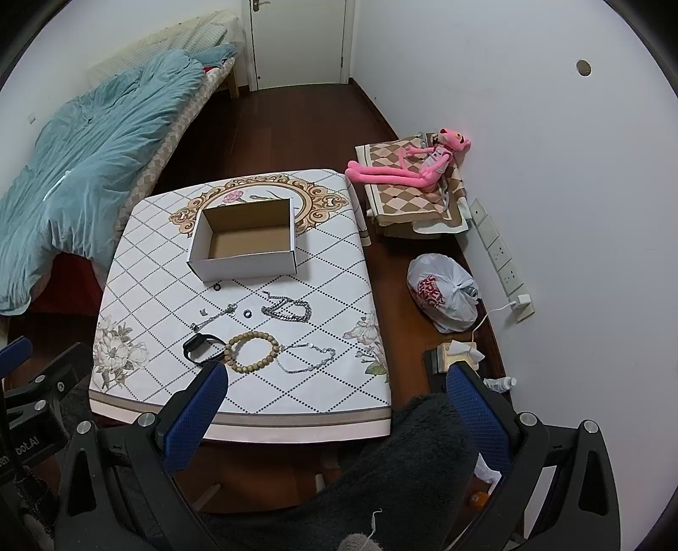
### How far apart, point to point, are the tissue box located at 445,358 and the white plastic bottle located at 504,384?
22.0 centimeters

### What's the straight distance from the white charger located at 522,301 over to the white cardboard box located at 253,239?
69.7 centimeters

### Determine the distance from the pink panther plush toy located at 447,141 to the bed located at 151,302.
99.1 centimeters

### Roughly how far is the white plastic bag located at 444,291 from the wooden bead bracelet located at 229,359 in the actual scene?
63.1 centimeters

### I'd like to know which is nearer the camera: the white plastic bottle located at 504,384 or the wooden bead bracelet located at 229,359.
The wooden bead bracelet

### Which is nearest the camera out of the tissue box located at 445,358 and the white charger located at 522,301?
The white charger

